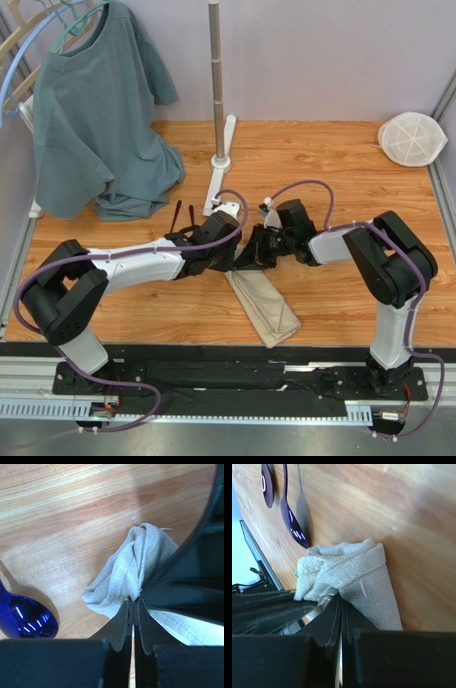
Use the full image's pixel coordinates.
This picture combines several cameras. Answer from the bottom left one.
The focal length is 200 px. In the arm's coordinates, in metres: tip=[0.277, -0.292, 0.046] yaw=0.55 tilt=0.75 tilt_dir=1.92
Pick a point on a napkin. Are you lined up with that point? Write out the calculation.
Napkin: pixel (127, 574)
Going straight down, the gripper lands at: (127, 593)
Gap right in the picture ≈ -0.004 m
Gap up in the picture ≈ 0.021 m
Picture right, in the arm's axes = (cos(yaw), sin(yaw)) = (cos(0.55), sin(0.55)) = (0.853, 0.523)
Picture up, in the arm's axes = (-sin(yaw), cos(yaw)) = (-0.523, 0.853)
Move = gap right * picture right + gap up * picture up = -0.004 * (0.853, 0.523) + 0.021 * (-0.523, 0.853) = (-0.014, 0.016) m
Target = tip + move = (0.277, -0.292) + (-0.014, 0.016) = (0.263, -0.276) m
Distance to move = sqrt((-0.014)^2 + 0.016^2) = 0.021 m
Lined up (within 0.02 m)? 0.021 >= 0.02, so no
